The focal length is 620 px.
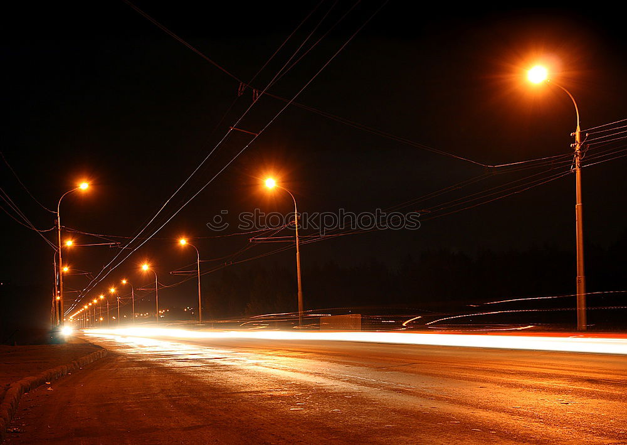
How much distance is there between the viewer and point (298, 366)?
14734 mm

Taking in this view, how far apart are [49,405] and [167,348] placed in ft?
56.9

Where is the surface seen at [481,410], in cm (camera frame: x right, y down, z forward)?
(215, 241, 796)

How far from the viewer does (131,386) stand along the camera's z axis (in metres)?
12.4

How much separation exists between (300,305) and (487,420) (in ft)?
101

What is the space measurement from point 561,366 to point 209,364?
881 cm

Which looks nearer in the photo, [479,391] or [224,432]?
[224,432]

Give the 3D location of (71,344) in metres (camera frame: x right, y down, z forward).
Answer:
(-12.08, 6.09, 30.91)

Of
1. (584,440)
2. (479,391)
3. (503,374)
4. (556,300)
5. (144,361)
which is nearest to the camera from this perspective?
(584,440)

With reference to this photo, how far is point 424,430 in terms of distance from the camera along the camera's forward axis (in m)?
6.92

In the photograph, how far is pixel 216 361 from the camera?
58.5 feet

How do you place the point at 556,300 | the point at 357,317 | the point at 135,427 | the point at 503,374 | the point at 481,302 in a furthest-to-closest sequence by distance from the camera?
the point at 481,302, the point at 556,300, the point at 357,317, the point at 503,374, the point at 135,427

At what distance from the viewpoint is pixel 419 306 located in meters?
72.9

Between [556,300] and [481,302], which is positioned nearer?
[556,300]

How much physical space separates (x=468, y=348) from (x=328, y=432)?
45.1 feet

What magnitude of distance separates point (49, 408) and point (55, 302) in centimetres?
3155

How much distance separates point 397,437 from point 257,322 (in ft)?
209

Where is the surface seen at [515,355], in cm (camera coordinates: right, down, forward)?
(522, 344, 1605)

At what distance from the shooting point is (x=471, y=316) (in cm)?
5447

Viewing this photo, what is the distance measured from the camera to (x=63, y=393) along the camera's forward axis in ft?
39.0

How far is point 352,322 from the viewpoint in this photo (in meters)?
38.3

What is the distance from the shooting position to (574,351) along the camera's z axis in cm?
1677

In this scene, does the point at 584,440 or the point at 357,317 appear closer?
the point at 584,440
